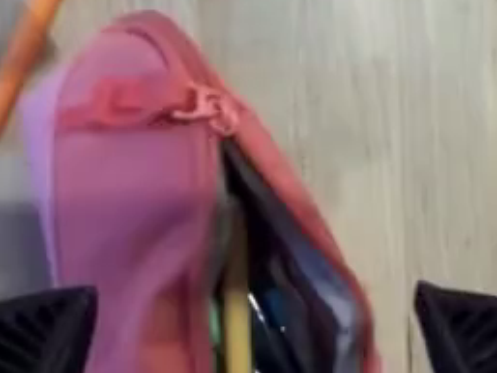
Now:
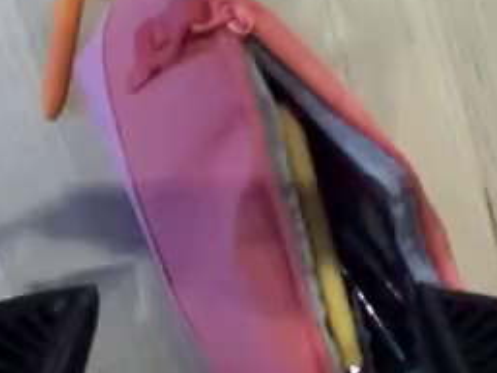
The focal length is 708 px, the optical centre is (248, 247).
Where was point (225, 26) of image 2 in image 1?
[208, 120]
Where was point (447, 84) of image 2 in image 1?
[394, 208]
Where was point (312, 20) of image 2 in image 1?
[278, 115]
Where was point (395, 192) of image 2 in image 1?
[345, 323]
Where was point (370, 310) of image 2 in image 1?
out of view
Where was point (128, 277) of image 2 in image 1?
hidden
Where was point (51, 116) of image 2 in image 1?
out of view
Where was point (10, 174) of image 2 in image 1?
out of view
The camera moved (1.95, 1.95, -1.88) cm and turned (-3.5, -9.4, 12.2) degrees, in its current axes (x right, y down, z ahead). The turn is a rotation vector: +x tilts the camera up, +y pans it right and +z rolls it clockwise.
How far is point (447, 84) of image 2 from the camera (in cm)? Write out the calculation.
Match in image 1: (394, 208)
Lens distortion: small
With the camera's turn undone = (394, 208) rotated by (3.5, 9.4, -12.2) degrees = (504, 117)
Shift in x = 504 - 447 = 57 px
Pixels from centre = 504 - 248 = 256 px
Depth = (focal length * move right - pixels from centre * move ahead) / shift = (708 * 1.95 - 256 * (-1.88)) / 57 = (1380.6 - (-481.28)) / 57 = 1861.88 / 57 = 32.7 cm
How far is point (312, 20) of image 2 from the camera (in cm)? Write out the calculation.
Match in image 1: (278, 115)
Lens distortion: small
With the camera's turn undone = (278, 115) rotated by (3.5, 9.4, -12.2) degrees = (362, 51)
Shift in x = 362 - 312 = 50 px
Pixels from centre = 362 - 248 = 114 px
Depth = (focal length * move right - pixels from centre * move ahead) / shift = (708 * 1.95 - 114 * (-1.88)) / 50 = (1380.6 - (-214.32)) / 50 = 1594.92 / 50 = 31.9 cm
